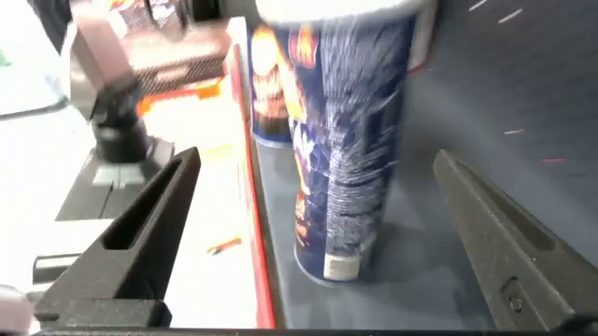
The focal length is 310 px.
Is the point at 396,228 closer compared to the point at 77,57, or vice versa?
the point at 396,228

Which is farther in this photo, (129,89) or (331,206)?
(129,89)

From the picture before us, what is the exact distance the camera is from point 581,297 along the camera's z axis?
6.5 cm

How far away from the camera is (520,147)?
13.95 inches

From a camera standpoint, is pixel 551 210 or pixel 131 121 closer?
pixel 551 210

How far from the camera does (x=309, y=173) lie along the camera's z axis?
17.8cm

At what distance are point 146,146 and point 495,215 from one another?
0.526 meters

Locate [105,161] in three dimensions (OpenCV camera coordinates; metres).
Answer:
(-0.312, -0.009, 0.493)

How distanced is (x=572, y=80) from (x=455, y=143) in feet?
0.413

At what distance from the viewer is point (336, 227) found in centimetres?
19.5

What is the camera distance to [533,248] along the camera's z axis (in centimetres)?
7.6

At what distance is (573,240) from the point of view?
0.917 ft

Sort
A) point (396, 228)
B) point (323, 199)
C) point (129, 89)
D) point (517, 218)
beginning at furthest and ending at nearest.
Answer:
point (129, 89)
point (396, 228)
point (323, 199)
point (517, 218)

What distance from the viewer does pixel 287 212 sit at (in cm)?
30.9

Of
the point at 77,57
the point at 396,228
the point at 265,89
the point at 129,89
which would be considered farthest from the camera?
the point at 129,89

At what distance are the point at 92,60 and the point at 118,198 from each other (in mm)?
197

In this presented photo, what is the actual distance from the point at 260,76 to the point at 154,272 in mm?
191

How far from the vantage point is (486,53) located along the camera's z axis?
38.8 centimetres

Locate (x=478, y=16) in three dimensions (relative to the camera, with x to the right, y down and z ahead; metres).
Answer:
(0.233, -0.195, 0.391)

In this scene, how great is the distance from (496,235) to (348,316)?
0.585 ft

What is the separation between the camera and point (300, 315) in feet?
0.773

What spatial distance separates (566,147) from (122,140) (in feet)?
1.860

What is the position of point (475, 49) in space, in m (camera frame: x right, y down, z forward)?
(0.237, -0.158, 0.406)
